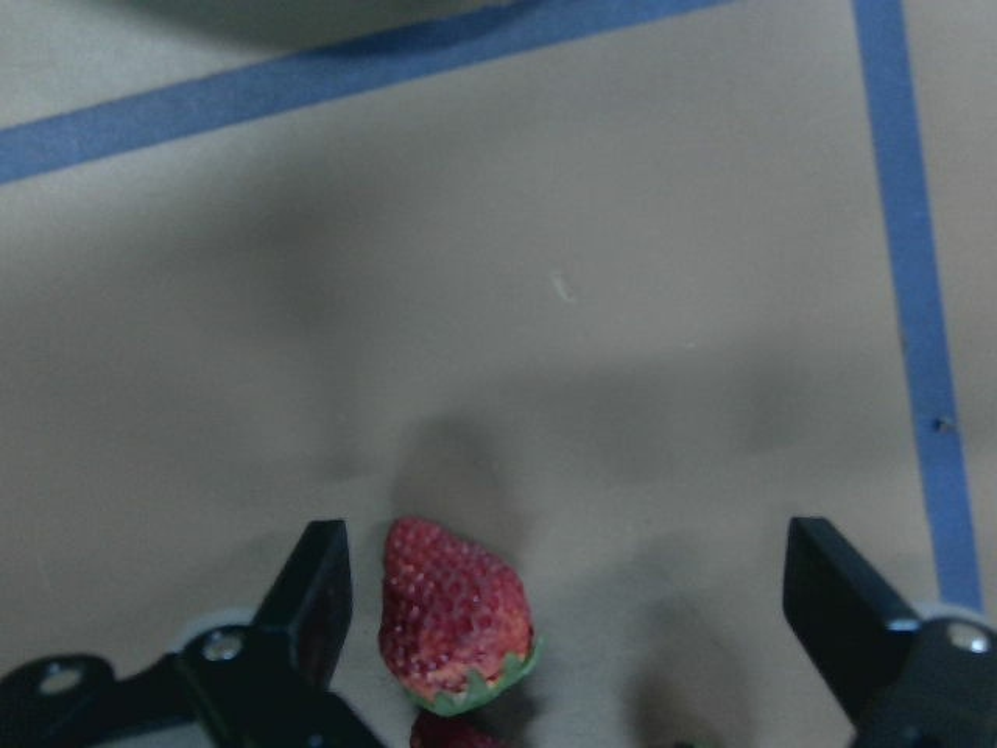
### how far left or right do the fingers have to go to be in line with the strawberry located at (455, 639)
left: 0.02 meters

